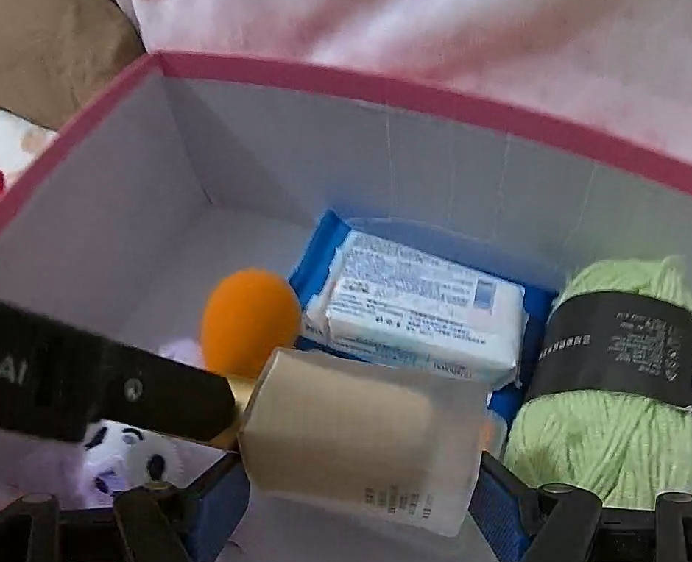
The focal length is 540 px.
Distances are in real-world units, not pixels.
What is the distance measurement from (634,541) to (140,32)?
0.375 meters

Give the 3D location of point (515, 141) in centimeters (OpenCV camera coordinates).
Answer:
(6.5, -5.5, 20.3)

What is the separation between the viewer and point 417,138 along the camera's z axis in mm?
224

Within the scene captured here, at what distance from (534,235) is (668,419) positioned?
106 millimetres

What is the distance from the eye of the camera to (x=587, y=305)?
19.2 cm

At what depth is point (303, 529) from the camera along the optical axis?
208 mm

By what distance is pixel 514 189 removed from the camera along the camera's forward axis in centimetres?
22.2

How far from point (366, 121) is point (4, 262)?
16.2cm

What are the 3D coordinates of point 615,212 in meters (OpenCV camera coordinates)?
(0.108, -0.030, 0.203)

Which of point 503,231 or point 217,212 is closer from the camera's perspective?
point 503,231

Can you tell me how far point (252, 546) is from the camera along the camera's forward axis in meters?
0.205

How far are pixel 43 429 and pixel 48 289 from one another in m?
0.167

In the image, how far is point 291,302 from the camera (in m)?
0.220

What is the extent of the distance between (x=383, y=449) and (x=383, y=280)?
0.113 meters

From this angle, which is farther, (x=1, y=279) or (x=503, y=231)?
(x=503, y=231)

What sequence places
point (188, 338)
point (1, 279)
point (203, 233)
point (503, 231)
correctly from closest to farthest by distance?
point (1, 279) → point (503, 231) → point (188, 338) → point (203, 233)

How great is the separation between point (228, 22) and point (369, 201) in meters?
0.130

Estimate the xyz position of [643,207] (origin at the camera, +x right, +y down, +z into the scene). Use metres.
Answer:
(0.117, -0.032, 0.194)

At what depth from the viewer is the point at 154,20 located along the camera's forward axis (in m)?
0.299

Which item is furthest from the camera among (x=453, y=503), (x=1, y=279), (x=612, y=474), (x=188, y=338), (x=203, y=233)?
(x=203, y=233)

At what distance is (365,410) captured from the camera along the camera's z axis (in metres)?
0.129

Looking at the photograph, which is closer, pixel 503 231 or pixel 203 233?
pixel 503 231

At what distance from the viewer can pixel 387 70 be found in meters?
0.256
